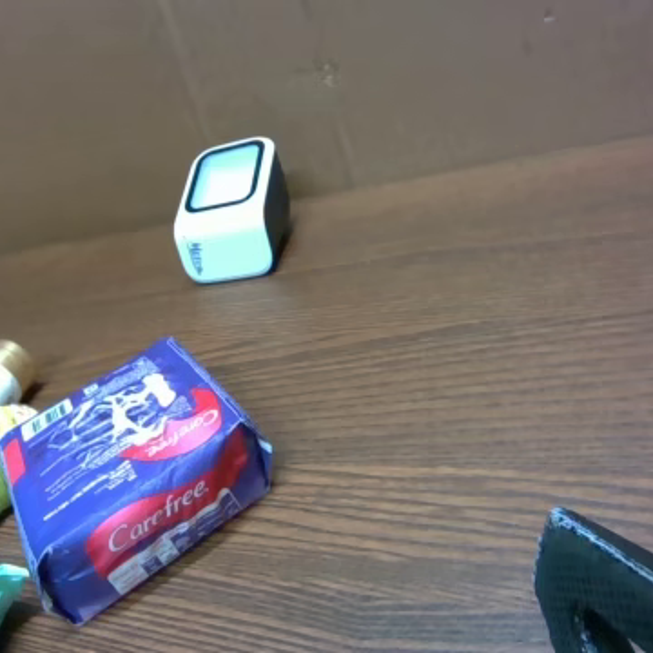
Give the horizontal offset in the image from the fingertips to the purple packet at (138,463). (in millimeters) Roughly 56 mm to the left for the purple packet at (138,463).
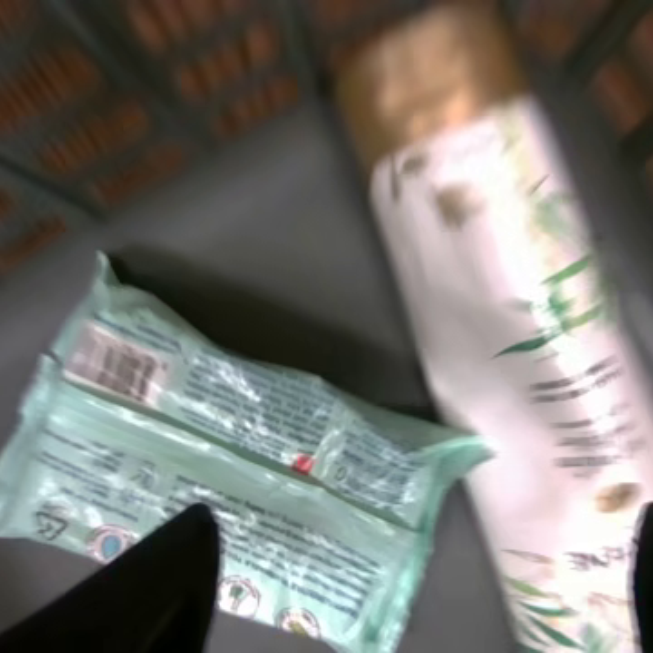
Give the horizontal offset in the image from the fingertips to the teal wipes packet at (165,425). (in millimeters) Roughly 68 mm to the left for the teal wipes packet at (165,425).
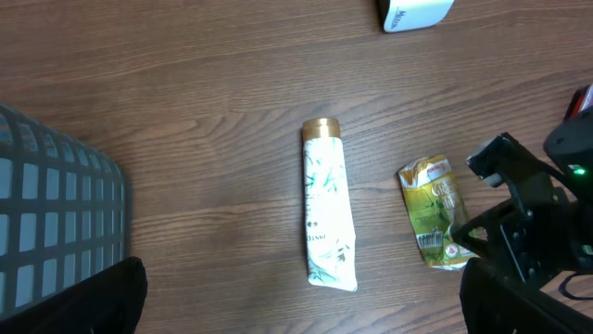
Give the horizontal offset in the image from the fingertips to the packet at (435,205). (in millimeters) Roughly 168 mm to the right for the packet at (435,205).
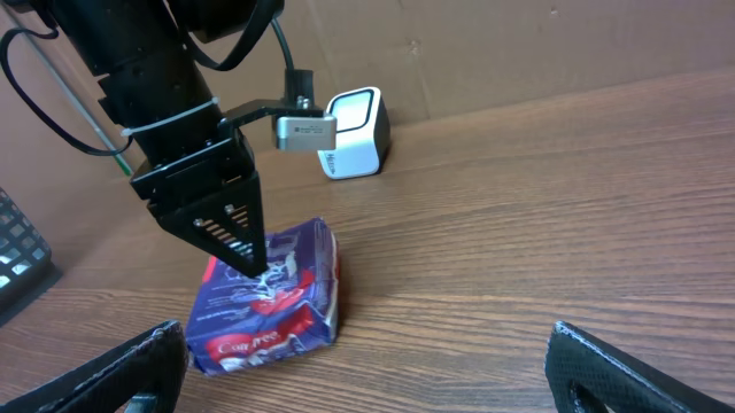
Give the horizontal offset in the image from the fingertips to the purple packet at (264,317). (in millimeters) Roughly 77 mm to the left for the purple packet at (264,317).
